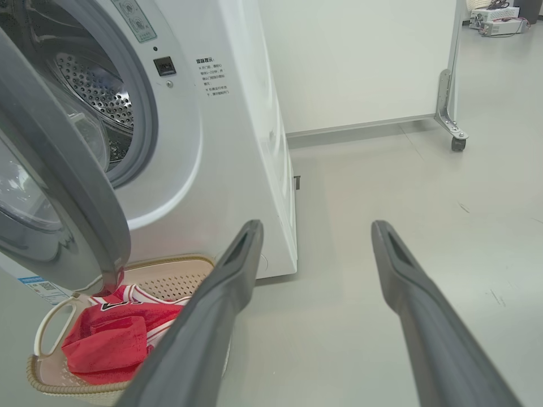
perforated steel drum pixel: column 94, row 84
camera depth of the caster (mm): 863
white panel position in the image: column 352, row 62
